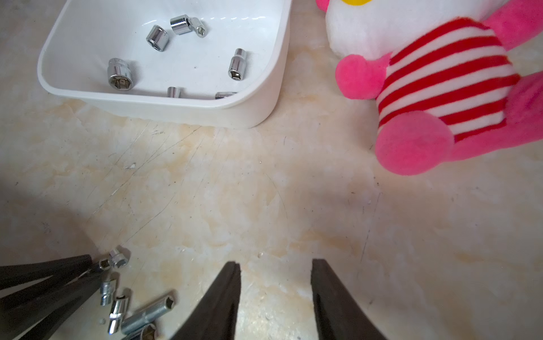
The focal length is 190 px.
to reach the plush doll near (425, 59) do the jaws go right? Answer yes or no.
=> Yes
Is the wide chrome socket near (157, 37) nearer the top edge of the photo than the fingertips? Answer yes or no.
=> Yes
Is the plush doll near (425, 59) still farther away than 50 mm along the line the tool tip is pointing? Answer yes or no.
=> Yes
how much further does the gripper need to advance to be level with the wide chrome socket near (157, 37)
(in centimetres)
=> 22.1
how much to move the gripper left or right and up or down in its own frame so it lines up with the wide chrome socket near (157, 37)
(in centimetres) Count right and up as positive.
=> (-14.9, 11.8)
